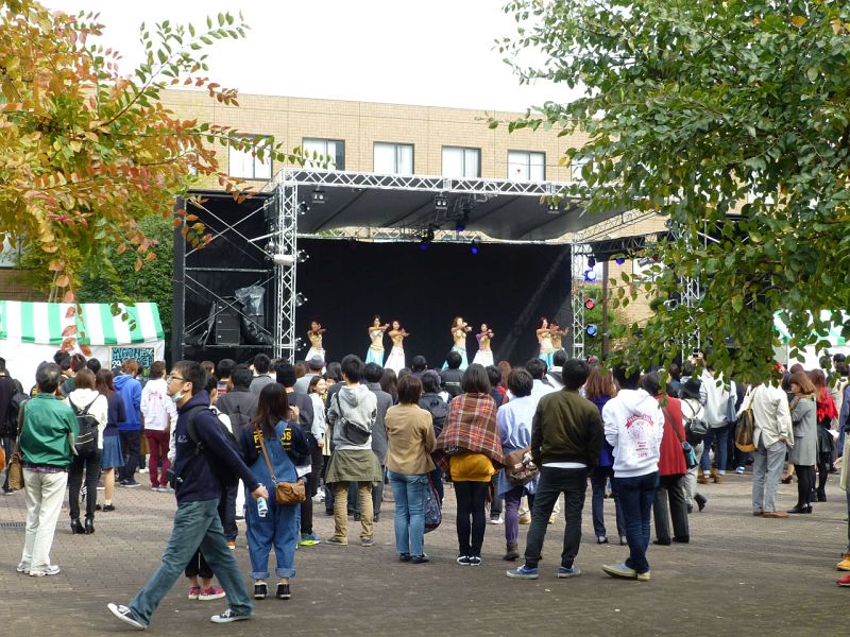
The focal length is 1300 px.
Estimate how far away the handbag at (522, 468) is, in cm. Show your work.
Edge pixels: (513, 451), (525, 484)
Actual size ≈ 29.6 cm
Apparent size = sqrt((525 - 513)^2 + (484 - 451)^2) = 35 px
Distance = focal length * actual size / apparent size = 1300 * 29.6 / 35 = 1099.4 cm
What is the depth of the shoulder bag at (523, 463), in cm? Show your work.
Edge pixels: (514, 450), (525, 484)
Actual size ≈ 29.5 cm
Apparent size = sqrt((525 - 514)^2 + (484 - 450)^2) = 36 px
Distance = focal length * actual size / apparent size = 1300 * 29.5 / 36 = 1065.3 cm
